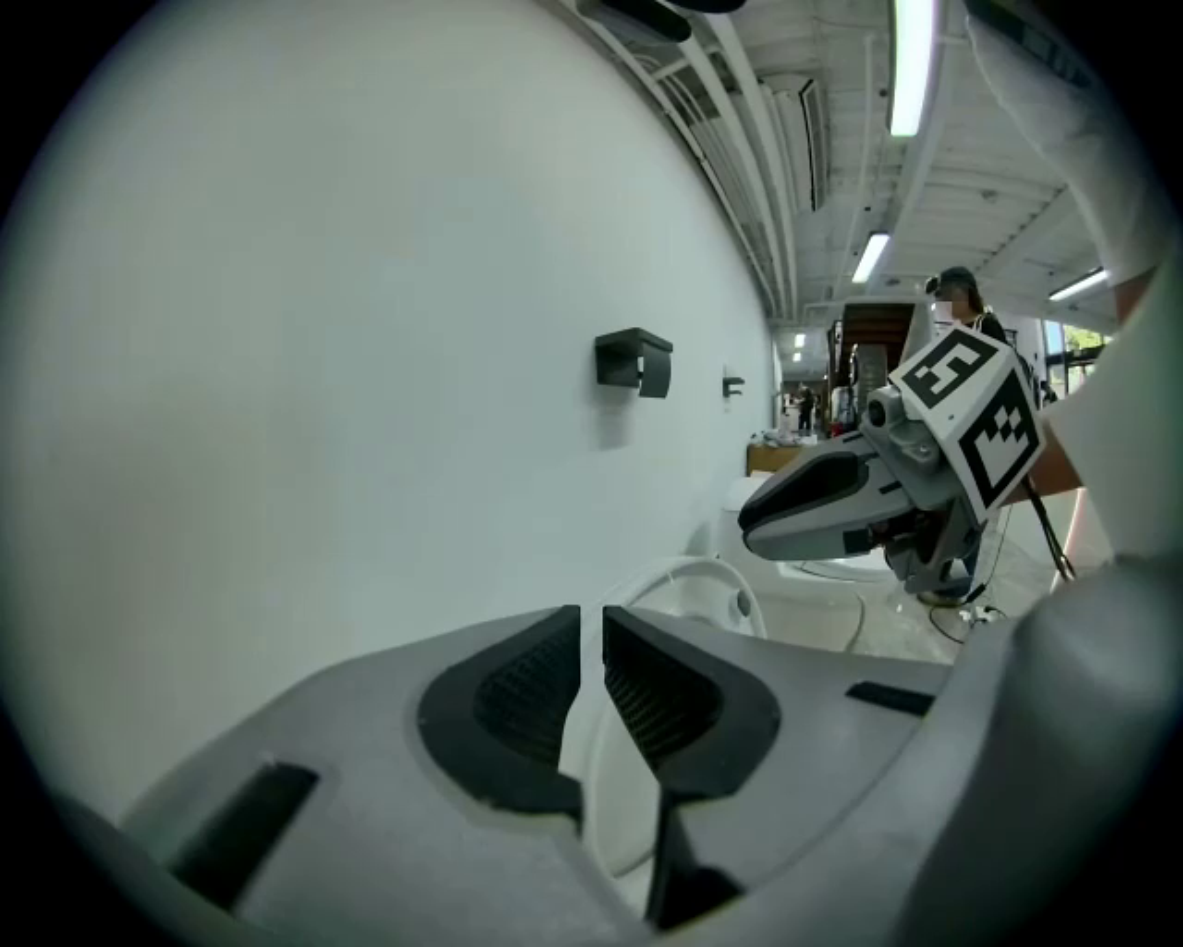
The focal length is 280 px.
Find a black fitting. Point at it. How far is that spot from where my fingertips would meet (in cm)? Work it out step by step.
Where the fingertips would meet: pixel (609, 600), depth ≈ 11.0 cm
Black fitting: pixel (636, 363), depth ≈ 53.0 cm
Ahead = object depth - fingertip depth = 53.0 - 11.0 = 42.0 cm
Right of the fingertips ≈ 8.4 cm
Down from the fingertips ≈ -27.0 cm
Total distance = sqrt(ahead^2 + right^2 + down^2) = sqrt(42.0^2 + 8.4^2 + (-27.0)^2) = 50.6 cm
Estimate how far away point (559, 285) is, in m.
0.466
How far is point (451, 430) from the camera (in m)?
0.349
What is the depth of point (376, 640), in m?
0.271
